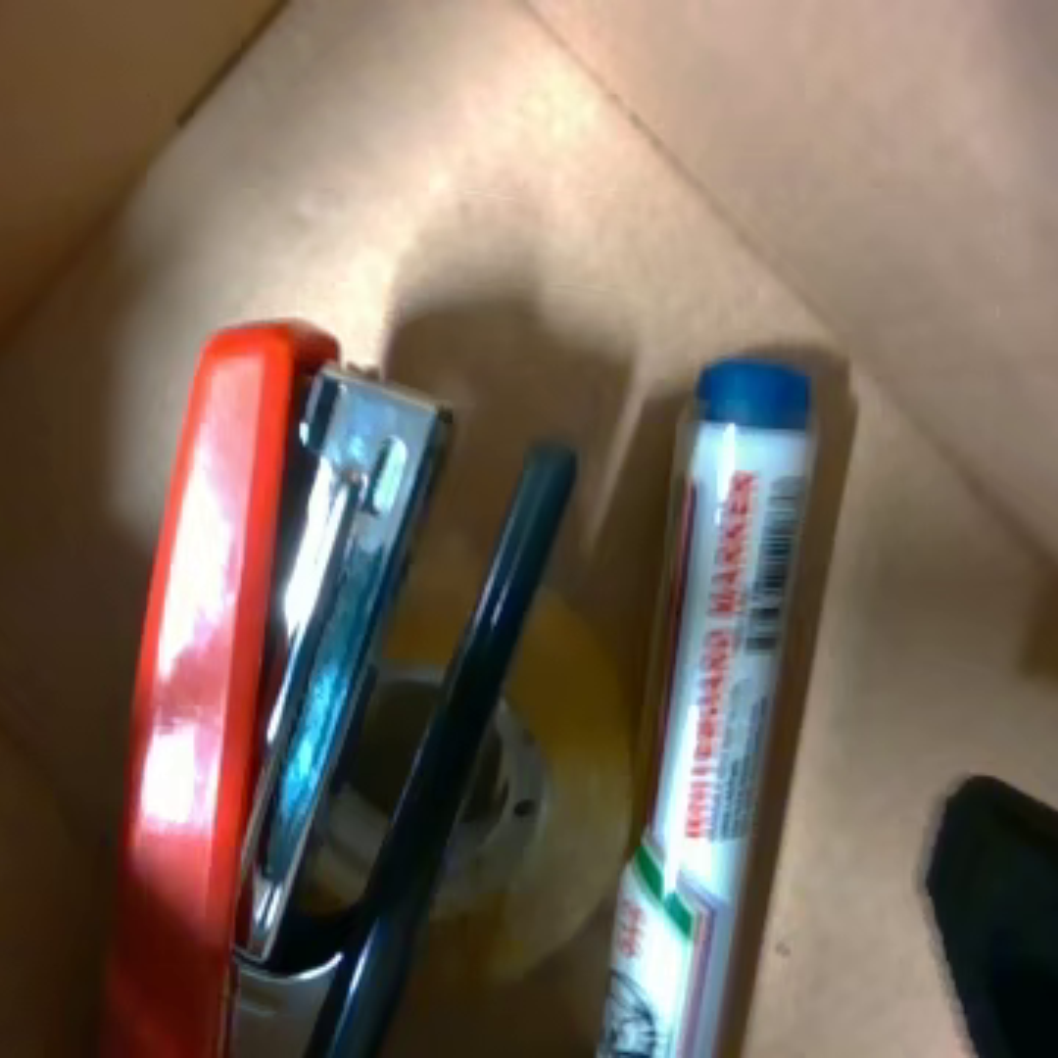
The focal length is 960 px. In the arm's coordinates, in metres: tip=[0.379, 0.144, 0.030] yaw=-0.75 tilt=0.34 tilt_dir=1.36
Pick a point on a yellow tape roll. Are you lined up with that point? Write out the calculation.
Yellow tape roll: at (518, 912)
Going straight down, the gripper lands at: (426, 854)
Gap right in the image ≈ 0.008 m
Gap up in the image ≈ -0.020 m
Image right, in the arm's axes = (cos(yaw), sin(yaw)) = (cos(-0.75), sin(-0.75)) = (0.732, -0.682)
Image up, in the arm's axes = (-sin(yaw), cos(yaw)) = (0.682, 0.732)
Move = gap right * image right + gap up * image up = 0.008 * (0.732, -0.682) + (-0.020) * (0.682, 0.732) = (-0.008, -0.020) m
New position = tip + move = (0.379, 0.144) + (-0.008, -0.020) = (0.371, 0.124) m
Length of the move = sqrt((-0.008)^2 + (-0.020)^2) = 0.022 m
Lined up (within 0.02 m)? 0.022 >= 0.02, so no
